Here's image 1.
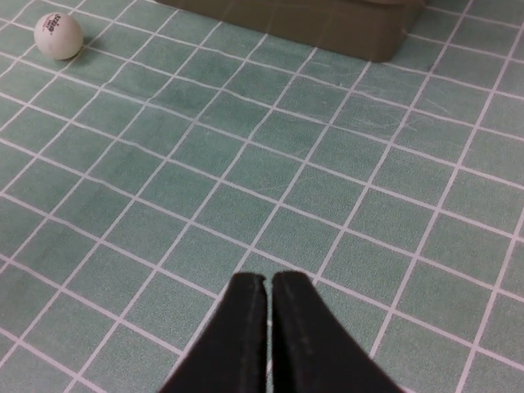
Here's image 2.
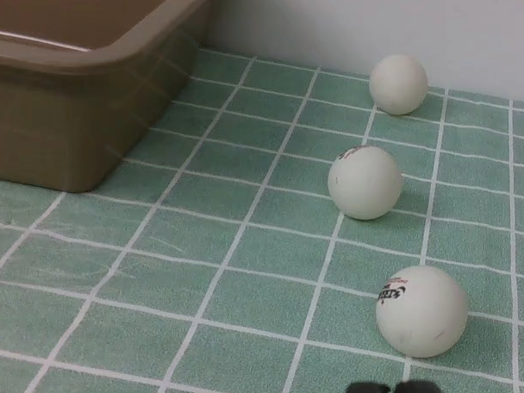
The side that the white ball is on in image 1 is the left.
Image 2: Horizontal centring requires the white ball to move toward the left.
